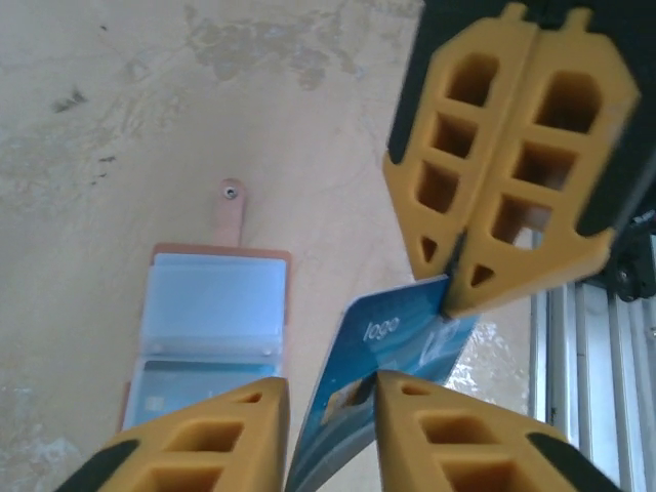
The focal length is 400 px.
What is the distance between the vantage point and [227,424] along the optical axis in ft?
0.233

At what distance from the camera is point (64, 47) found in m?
0.379

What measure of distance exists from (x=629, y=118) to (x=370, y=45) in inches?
16.60

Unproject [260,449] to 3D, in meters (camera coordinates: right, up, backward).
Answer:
(-0.010, -0.033, -0.063)

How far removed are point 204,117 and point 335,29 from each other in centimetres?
19.2

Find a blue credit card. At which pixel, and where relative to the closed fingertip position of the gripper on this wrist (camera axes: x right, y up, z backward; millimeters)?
[395, 343], offset (15, 12, 5)

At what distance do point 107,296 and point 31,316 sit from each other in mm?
49

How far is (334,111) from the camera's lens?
1.289 feet

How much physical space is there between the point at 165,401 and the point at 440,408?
0.233 meters

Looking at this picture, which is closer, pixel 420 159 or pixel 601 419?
pixel 420 159

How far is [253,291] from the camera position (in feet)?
0.976

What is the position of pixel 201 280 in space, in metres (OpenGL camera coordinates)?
(-0.091, -0.027, -0.296)

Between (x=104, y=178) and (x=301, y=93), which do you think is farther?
(x=301, y=93)

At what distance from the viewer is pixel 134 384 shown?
0.863ft

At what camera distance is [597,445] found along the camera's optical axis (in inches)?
11.39

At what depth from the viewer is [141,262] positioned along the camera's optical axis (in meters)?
0.300

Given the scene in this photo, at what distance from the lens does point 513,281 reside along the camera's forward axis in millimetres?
87

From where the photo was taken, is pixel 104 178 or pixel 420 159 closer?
pixel 420 159
